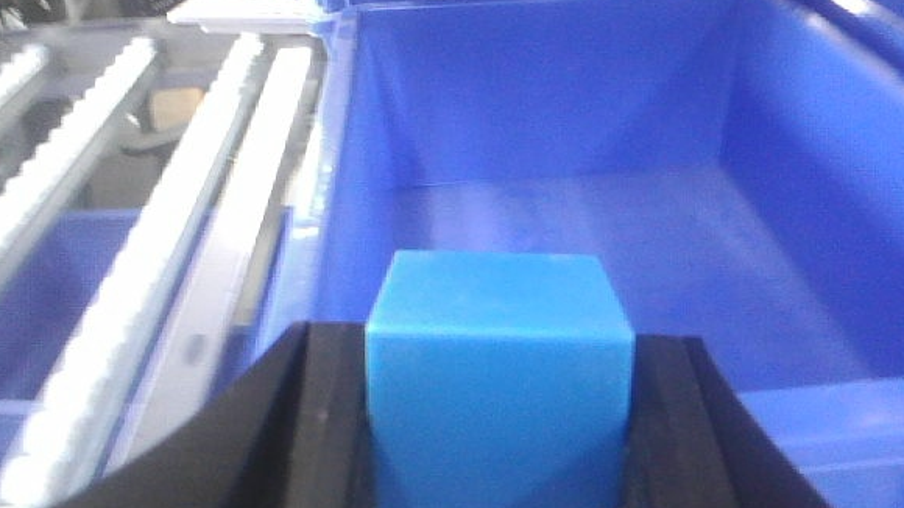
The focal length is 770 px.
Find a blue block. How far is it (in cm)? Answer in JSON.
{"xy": [501, 354], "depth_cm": 9.8}
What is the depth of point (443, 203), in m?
0.66
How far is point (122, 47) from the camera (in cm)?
105.4
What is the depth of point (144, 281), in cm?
61.4
